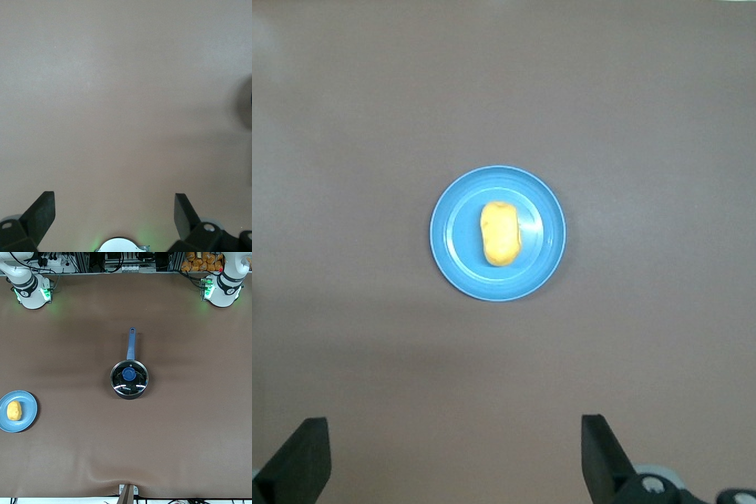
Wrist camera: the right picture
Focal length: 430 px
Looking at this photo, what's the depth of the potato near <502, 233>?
Roughly 59.4 centimetres from the viewpoint.
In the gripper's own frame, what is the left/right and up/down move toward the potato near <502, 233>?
About 4.0 centimetres right and 5.7 centimetres up.
